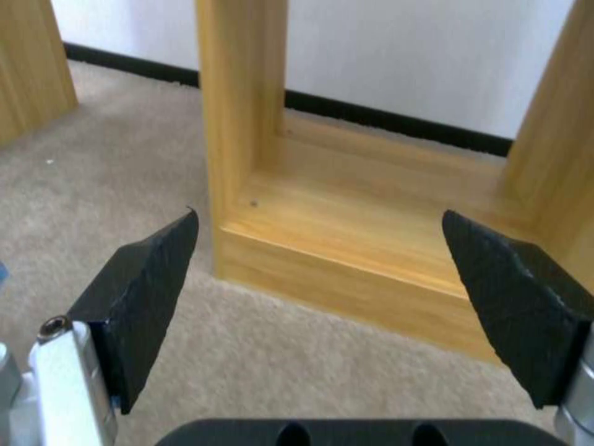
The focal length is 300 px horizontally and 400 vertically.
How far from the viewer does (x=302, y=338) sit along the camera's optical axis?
1.656ft

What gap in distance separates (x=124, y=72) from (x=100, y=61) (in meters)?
0.105

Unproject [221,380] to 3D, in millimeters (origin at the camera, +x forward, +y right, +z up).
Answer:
(449, -116, -179)

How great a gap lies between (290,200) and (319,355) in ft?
0.719

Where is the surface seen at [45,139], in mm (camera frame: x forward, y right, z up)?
(830, -708, 173)

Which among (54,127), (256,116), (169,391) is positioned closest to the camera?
(169,391)

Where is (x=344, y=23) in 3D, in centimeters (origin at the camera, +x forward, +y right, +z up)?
(93.7, 14.6, 46.6)

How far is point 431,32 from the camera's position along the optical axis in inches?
35.16

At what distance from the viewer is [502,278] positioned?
0.094 metres

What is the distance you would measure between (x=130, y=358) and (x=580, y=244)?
0.579 metres

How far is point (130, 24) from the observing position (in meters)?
1.102

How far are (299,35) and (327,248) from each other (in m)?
0.690

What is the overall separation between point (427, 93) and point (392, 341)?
70.0 cm

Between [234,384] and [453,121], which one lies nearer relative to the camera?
[234,384]

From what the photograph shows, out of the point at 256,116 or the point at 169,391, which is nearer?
the point at 169,391

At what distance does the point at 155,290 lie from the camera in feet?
0.303

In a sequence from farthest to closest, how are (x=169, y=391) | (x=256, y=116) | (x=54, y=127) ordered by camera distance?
(x=54, y=127) → (x=256, y=116) → (x=169, y=391)

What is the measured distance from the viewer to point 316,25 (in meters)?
0.960

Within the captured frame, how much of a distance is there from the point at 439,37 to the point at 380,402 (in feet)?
2.686

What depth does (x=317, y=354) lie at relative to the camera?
0.488 meters

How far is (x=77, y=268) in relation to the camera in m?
0.550

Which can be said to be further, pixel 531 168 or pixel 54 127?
pixel 54 127

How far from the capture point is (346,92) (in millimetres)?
1026
